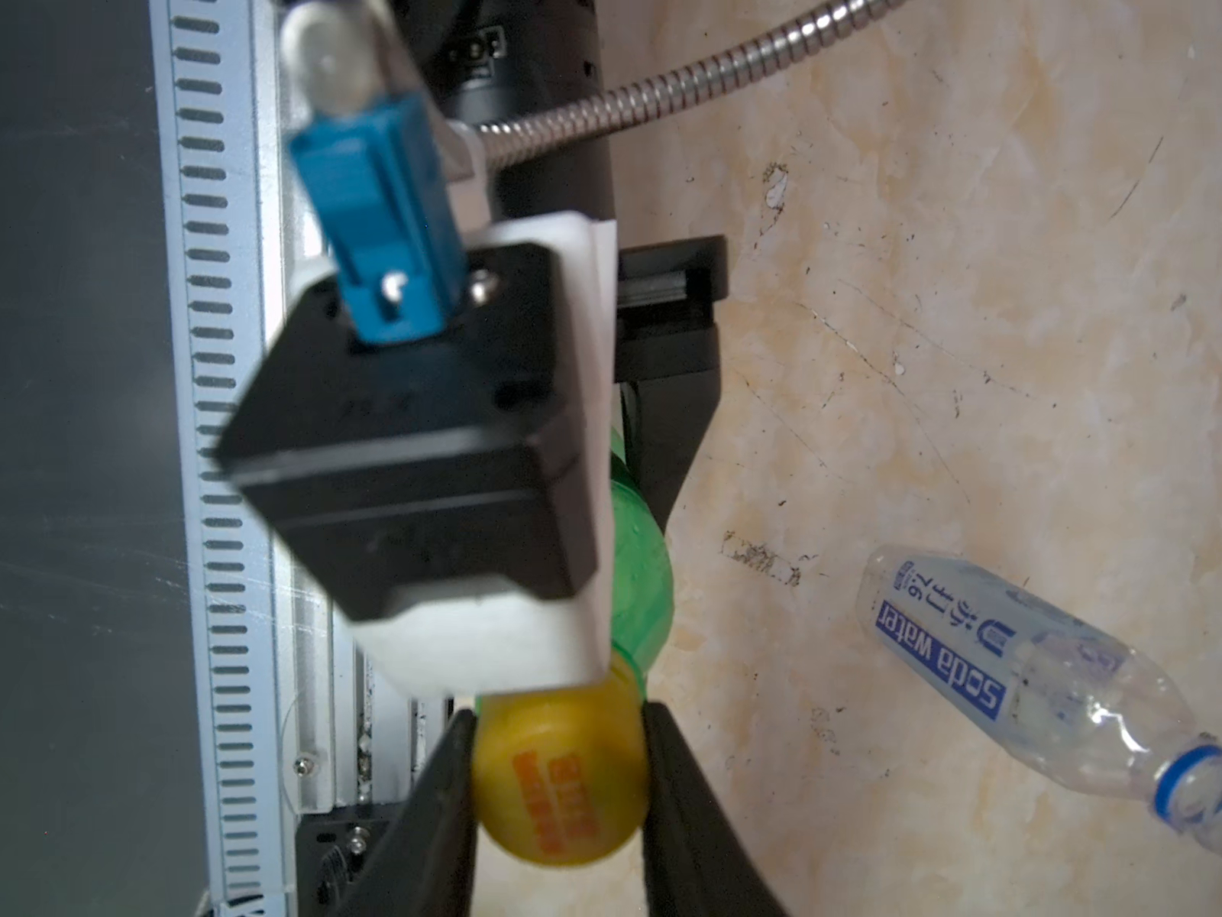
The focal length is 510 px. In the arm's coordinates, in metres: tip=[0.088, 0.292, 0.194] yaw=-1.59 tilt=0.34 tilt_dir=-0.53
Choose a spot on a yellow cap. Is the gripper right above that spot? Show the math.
Yellow cap: at (560, 782)
Where the gripper would land: (564, 744)
Offset right in the image ≈ -0.003 m
Offset up in the image ≈ 0.007 m (as if seen from straight overhead; perspective puts the point's pixel below the landing spot)
Image right, in the arm's axes = (cos(yaw), sin(yaw)) = (cos(-1.59), sin(-1.59)) = (-0.019, -1.000)
Image up, in the arm's axes = (-sin(yaw), cos(yaw)) = (1.000, -0.019)
Move = offset right * image right + offset up * image up = -0.003 * (-0.019, -1.000) + 0.007 * (1.000, -0.019) = (0.007, 0.003) m
Target = tip + move = (0.088, 0.292) + (0.007, 0.003) = (0.095, 0.295) m
Distance to move = sqrt(0.007^2 + 0.003^2) = 0.008 m
Lined up (within 0.02 m)? 0.008 < 0.02, so yes
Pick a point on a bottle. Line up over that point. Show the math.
Bottle: at (639, 571)
Where the gripper would land: (564, 744)
Offset right in the image ≈ 0.025 m
Offset up in the image ≈ 0.016 m
Image right, in the arm's axes = (cos(yaw), sin(yaw)) = (cos(-1.59), sin(-1.59)) = (-0.019, -1.000)
Image up, in the arm's axes = (-sin(yaw), cos(yaw)) = (1.000, -0.019)
Move = offset right * image right + offset up * image up = 0.025 * (-0.019, -1.000) + 0.016 * (1.000, -0.019) = (0.016, -0.025) m
Target = tip + move = (0.088, 0.292) + (0.016, -0.025) = (0.104, 0.267) m
Distance to move = sqrt(0.016^2 + (-0.025)^2) = 0.030 m
Lined up before the move (within 0.02 m)? 0.030 >= 0.02, so no
